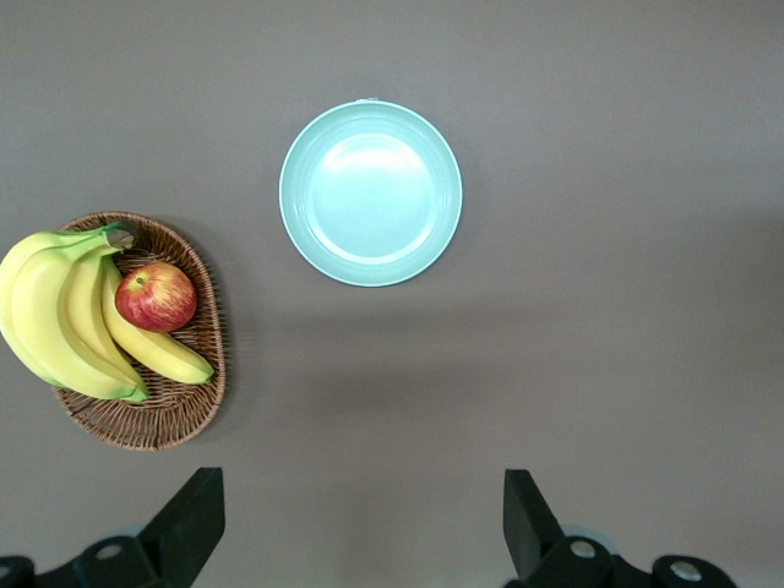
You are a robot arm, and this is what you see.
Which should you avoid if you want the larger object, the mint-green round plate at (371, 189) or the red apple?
the red apple

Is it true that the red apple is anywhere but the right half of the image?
yes

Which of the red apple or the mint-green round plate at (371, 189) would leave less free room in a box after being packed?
the mint-green round plate

